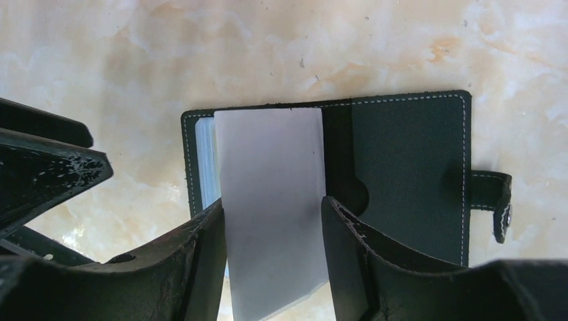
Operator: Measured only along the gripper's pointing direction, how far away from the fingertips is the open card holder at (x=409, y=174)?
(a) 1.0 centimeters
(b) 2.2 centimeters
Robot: (a) 1.0 centimeters
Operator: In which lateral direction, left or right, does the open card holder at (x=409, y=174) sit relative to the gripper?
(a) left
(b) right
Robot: (b) right
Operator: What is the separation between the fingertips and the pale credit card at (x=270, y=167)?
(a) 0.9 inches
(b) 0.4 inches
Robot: (a) 0.9 inches
